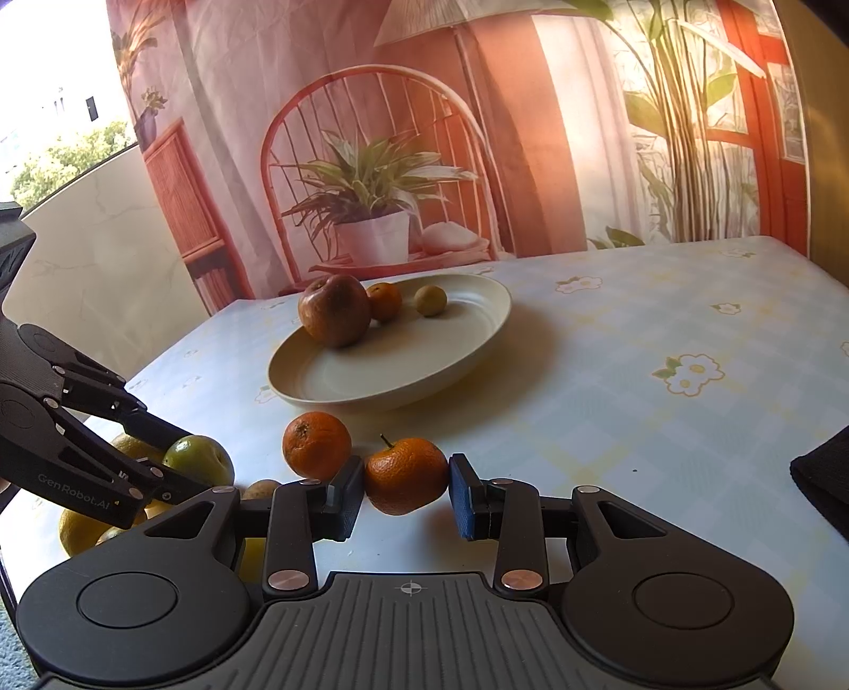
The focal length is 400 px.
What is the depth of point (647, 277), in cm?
30.5
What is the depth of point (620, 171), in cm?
43.3
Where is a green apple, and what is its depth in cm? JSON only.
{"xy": [201, 458], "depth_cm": 20.1}
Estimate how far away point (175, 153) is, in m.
0.631
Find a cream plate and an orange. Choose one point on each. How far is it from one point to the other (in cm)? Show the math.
Cream plate: pixel (408, 358), depth ~ 29.6 cm
Orange: pixel (317, 441), depth ~ 20.0 cm
Gap in the image plane ~ 6.6 cm
Depth gap = 29.6 - 20.0 = 9.6 cm
Total distance = sqrt(gap in the image plane**2 + depth gap**2) = sqrt(6.6**2 + 9.6**2) = 11.6 cm
